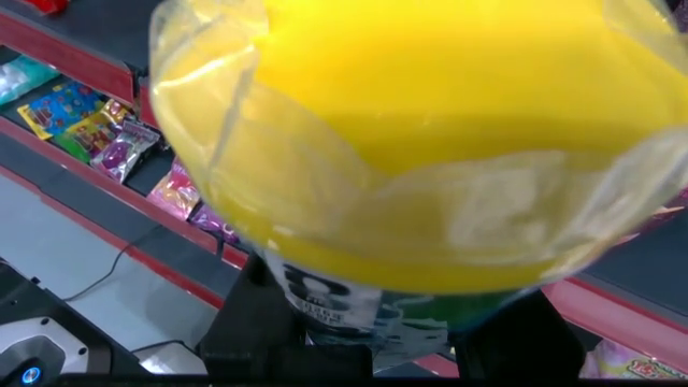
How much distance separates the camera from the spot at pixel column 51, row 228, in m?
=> about 1.202 m
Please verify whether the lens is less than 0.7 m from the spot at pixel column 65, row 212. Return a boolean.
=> false
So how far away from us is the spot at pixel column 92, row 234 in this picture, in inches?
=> about 47.0 in
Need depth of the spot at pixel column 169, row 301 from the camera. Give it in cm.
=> about 110.1 cm
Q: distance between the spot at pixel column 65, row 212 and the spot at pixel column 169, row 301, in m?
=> about 0.483 m
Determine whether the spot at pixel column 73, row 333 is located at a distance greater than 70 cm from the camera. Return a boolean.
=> false
